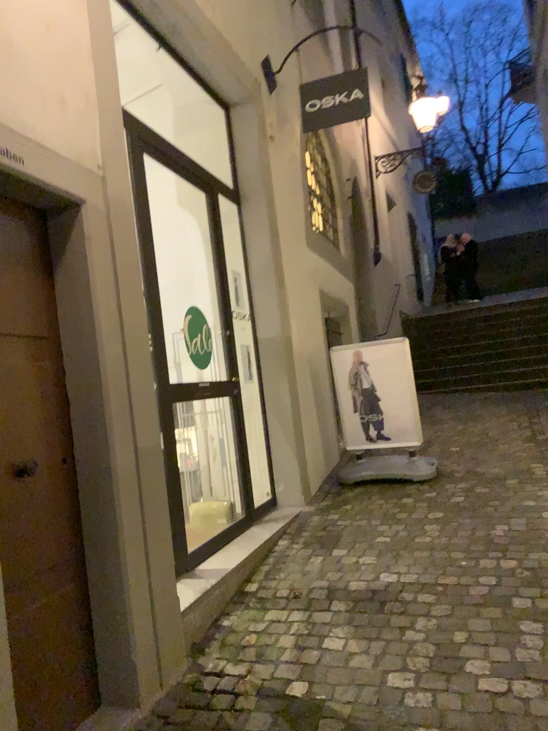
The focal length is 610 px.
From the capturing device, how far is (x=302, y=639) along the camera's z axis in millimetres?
2596

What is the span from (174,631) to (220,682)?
10.5 inches

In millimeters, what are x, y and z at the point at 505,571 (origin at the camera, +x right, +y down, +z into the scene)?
(1145, 1052, 2986)

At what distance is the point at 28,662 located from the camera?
6.48ft

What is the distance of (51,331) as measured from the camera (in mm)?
2318

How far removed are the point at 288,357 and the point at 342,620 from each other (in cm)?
233

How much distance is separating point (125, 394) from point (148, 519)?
20.5 inches

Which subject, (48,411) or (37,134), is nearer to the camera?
(37,134)

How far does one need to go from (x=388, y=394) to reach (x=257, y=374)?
1.13m

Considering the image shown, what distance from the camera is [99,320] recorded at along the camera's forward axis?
93.8 inches

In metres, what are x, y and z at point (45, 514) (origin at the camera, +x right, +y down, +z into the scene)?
(-0.81, 0.56, 2.16)

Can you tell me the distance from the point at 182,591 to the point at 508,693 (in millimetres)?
1432

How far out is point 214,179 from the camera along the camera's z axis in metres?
4.13

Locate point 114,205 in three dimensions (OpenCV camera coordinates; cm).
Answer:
(-67, -64, 255)

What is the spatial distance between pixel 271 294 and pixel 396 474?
1769 mm

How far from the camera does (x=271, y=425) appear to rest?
453 centimetres

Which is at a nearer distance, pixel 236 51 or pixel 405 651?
pixel 405 651

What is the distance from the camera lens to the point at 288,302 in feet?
15.9

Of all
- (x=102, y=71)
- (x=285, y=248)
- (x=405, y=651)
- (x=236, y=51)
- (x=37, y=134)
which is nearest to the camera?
(x=37, y=134)

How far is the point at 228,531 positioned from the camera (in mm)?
3986

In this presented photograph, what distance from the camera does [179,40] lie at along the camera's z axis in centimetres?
376

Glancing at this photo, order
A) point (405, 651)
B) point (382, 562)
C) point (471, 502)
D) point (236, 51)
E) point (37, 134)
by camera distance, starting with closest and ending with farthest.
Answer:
point (37, 134)
point (405, 651)
point (382, 562)
point (471, 502)
point (236, 51)

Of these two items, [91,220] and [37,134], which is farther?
[91,220]
